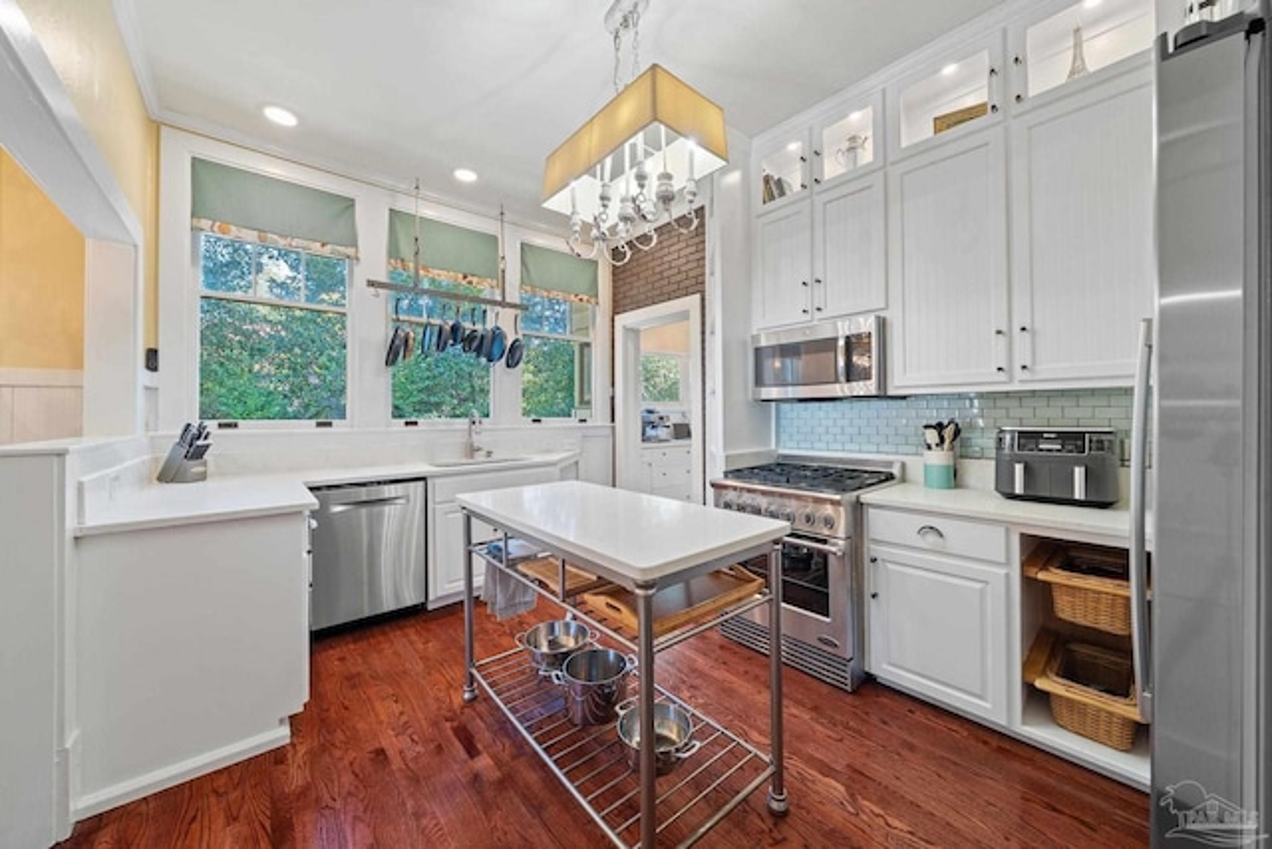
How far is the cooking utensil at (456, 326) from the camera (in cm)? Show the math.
Edge pixels: (457, 305), (456, 346)
Real span ≈ 30.4 cm
Apparent span = √((457 − 456)² + (346 − 305)²) = 41 px
Focal length ≈ 490 px
Distance = focal length × real span ÷ apparent span = 490 × 30.4 ÷ 41 = 363.3 cm
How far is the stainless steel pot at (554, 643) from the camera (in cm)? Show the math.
Edge pixels: (530, 663), (584, 624)
Real span ≈ 31.0 cm
Apparent span = √((584 − 530)² + (663 − 624)²) = 67 px
Distance = focal length × real span ÷ apparent span = 490 × 31.0 ÷ 67 = 226.7 cm
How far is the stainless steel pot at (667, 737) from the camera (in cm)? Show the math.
Edge pixels: (620, 744), (700, 744)
Real span ≈ 28.7 cm
Apparent span = 700 − 620 = 80 px
Distance = focal length × real span ÷ apparent span = 490 × 28.7 ÷ 80 = 175.8 cm
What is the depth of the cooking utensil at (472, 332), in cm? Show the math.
Edge pixels: (476, 307), (469, 354)
Real span ≈ 36.0 cm
Apparent span = √((476 − 469)² + (354 − 307)²) = 48 px
Distance = focal length × real span ÷ apparent span = 490 × 36.0 ÷ 48 = 367.5 cm
